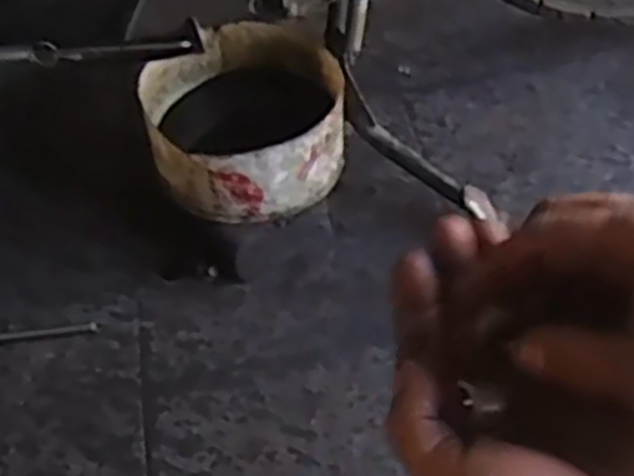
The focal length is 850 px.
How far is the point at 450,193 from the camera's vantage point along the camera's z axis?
0.775 m

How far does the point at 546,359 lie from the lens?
0.319 meters

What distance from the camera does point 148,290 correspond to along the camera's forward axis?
77.6cm

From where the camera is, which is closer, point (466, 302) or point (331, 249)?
point (466, 302)

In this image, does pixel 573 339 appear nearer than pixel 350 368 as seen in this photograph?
Yes

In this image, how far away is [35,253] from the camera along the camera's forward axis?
32.09 inches

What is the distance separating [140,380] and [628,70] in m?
0.591

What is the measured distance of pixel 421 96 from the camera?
0.899 metres

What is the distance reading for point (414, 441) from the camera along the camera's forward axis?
318 mm

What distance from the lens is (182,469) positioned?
2.206 ft

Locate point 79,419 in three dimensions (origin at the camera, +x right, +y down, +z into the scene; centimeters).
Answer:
(-19.7, 15.0, 70.7)

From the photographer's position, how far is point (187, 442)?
68.7 centimetres

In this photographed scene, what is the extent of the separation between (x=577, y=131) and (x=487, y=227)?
0.522 metres

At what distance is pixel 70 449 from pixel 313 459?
19.8 cm

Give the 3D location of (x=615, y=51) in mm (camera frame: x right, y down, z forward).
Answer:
(323, -201, 915)

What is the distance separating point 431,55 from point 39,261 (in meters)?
0.465

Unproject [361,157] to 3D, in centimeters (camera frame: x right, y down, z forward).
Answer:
(4.5, -8.0, 84.4)

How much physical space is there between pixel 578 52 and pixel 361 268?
35.9 centimetres

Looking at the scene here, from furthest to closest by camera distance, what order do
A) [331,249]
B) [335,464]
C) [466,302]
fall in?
[331,249], [335,464], [466,302]

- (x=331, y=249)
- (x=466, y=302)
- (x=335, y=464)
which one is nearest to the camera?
(x=466, y=302)

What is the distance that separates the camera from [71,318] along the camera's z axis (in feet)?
2.529

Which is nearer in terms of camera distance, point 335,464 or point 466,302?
point 466,302

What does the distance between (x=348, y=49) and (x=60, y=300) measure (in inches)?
13.76
